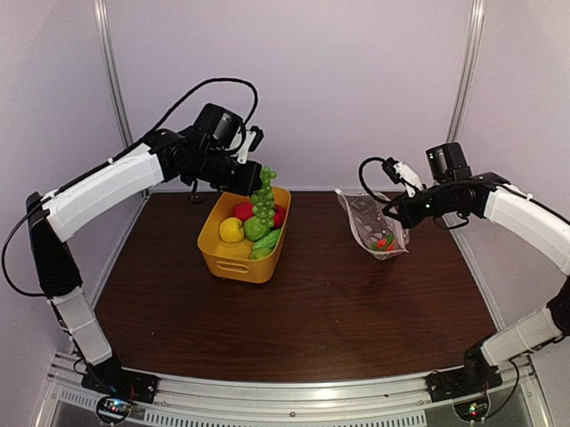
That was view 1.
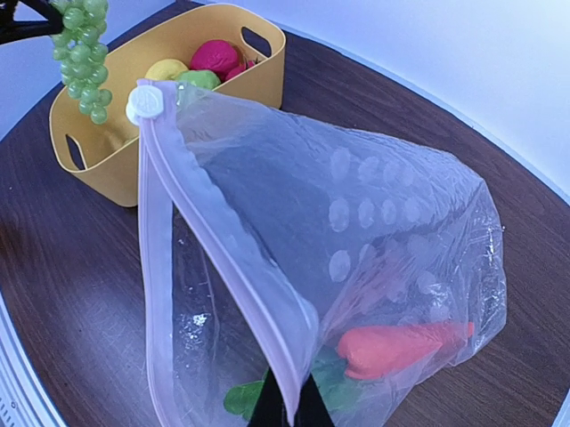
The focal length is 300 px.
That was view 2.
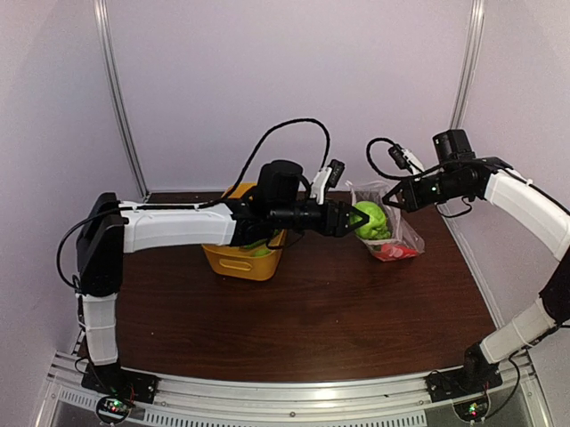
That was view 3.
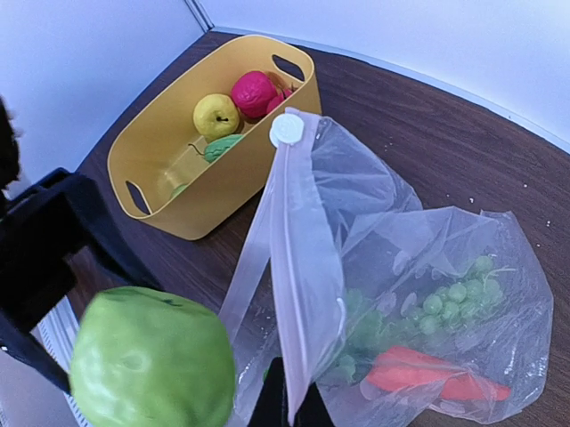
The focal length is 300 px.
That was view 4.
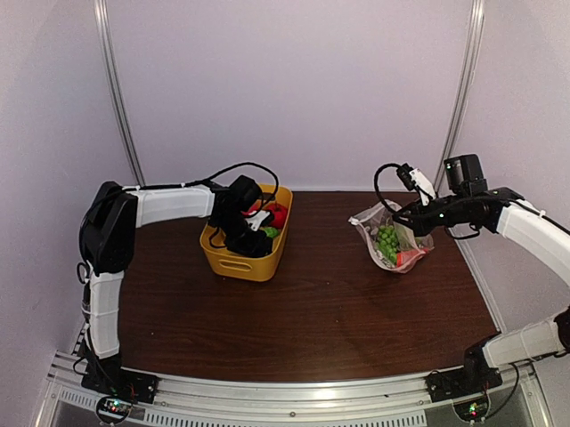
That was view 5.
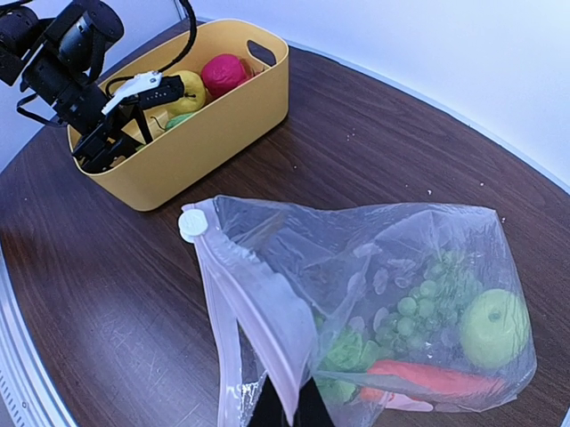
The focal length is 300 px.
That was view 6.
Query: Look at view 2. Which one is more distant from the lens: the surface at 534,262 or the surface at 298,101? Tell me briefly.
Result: The surface at 298,101.
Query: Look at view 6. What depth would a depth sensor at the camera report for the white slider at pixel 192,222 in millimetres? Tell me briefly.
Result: It's about 147 mm away.
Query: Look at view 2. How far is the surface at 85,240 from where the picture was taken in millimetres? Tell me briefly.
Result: It's 352 mm away.
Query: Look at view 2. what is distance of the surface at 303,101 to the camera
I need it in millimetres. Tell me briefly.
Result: I'd say 432 mm.
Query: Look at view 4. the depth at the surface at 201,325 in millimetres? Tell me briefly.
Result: Looks like 106 mm.
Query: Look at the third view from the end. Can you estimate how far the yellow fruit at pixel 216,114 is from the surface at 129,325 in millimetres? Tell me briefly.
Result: Around 410 mm, point to point.
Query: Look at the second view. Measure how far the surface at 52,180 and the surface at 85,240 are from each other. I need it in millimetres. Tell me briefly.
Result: Looks like 162 mm.
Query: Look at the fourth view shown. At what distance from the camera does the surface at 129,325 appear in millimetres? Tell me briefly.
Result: The surface at 129,325 sits about 92 mm away.
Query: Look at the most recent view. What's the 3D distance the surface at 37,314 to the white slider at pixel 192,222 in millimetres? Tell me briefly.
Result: Straight line: 412 mm.
